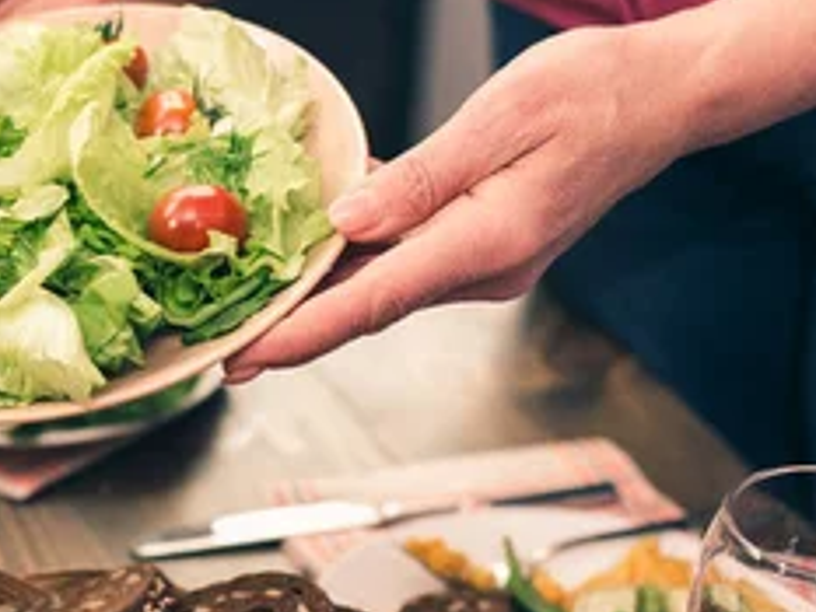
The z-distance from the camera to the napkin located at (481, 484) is 1.52 meters.
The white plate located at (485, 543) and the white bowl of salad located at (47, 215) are 0.28 meters apart.
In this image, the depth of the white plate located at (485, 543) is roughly 1.46 meters.
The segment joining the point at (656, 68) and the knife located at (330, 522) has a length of 0.27 meters.
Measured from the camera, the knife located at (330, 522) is 1.48 meters away.
